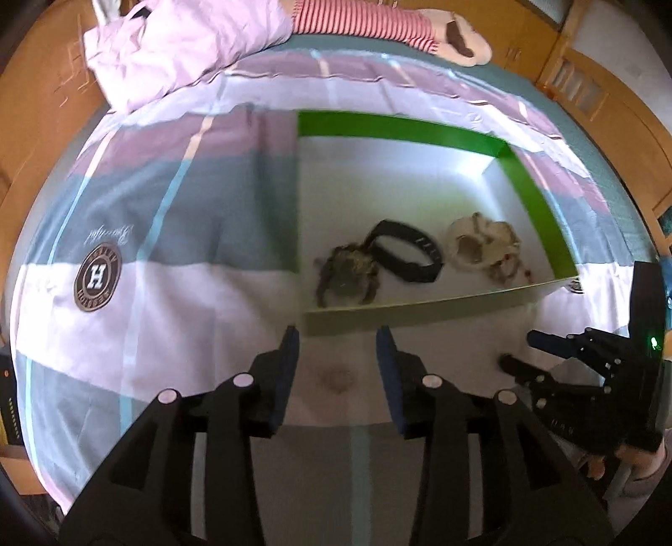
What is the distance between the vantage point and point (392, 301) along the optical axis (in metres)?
0.223

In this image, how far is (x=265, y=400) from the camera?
0.071 metres

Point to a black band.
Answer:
[409,254]

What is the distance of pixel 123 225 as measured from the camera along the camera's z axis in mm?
222

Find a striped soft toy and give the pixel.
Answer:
(378, 25)

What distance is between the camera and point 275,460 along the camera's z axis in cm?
15.2

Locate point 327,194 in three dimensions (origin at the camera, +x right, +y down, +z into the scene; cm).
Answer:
(-0.9, -7.8, 26.9)

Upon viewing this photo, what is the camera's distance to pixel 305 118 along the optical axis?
9.14 inches

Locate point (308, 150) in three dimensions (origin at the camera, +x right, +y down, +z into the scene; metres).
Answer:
(-0.031, -0.132, 0.271)

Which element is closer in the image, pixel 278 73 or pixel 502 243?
pixel 502 243

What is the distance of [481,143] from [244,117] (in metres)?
0.333

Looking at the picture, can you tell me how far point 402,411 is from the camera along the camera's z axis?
0.068 metres

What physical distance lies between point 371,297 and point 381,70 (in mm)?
545

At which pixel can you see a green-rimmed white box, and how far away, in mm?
(402, 130), 256 mm

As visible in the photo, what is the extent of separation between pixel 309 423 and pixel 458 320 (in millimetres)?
160

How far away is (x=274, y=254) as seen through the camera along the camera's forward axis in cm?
23.0

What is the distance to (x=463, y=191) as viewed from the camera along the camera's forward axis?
0.991 ft

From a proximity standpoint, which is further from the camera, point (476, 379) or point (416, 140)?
point (416, 140)

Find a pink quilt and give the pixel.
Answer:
[181, 42]

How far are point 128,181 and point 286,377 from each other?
13.66 inches

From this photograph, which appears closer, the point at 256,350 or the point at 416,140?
the point at 256,350
